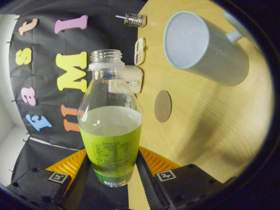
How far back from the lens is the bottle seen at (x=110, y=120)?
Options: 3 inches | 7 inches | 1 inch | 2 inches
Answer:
3 inches
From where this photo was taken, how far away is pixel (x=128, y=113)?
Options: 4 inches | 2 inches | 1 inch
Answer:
4 inches
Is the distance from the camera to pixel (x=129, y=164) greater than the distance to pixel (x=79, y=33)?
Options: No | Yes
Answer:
No
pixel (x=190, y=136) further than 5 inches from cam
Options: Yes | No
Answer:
Yes
